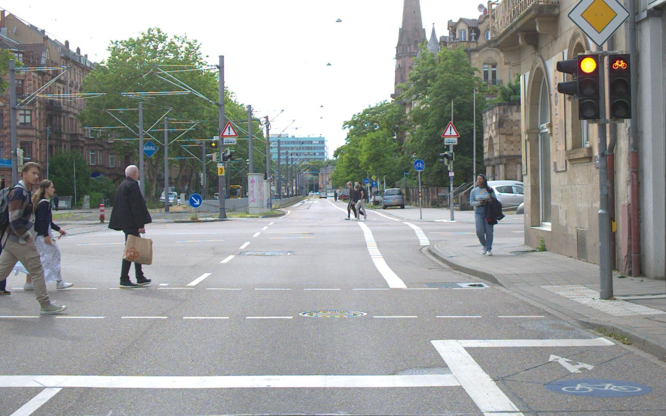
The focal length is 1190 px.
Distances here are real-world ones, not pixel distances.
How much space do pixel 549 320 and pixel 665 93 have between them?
5.50 meters

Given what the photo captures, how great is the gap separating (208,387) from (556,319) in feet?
18.2

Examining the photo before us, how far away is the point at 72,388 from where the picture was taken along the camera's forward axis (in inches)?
342

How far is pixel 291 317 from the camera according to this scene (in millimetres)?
13195

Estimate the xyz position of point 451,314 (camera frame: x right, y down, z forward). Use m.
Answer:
(1.37, 1.25, 13.55)

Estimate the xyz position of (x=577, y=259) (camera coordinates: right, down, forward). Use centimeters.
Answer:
(450, 101, 2166)

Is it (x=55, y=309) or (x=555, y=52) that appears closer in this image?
(x=55, y=309)

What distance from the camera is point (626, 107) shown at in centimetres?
1466

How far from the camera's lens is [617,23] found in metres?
14.8

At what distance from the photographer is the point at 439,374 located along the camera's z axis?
9.23 meters

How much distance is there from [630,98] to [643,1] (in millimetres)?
3384

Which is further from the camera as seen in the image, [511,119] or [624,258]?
[511,119]

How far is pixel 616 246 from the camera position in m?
19.1

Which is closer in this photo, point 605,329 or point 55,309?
point 605,329

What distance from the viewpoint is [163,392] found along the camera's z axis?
8575mm

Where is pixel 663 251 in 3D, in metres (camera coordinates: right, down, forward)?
(4.79, 0.68, 17.10)

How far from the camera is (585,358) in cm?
1005

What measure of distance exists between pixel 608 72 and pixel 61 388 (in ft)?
42.6

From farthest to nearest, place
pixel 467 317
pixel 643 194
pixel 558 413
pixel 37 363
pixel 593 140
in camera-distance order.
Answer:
pixel 593 140 > pixel 643 194 > pixel 467 317 > pixel 37 363 > pixel 558 413

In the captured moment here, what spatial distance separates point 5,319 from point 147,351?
119 inches

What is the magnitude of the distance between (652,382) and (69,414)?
425 centimetres

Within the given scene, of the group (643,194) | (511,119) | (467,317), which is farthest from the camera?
(511,119)

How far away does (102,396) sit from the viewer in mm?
8288
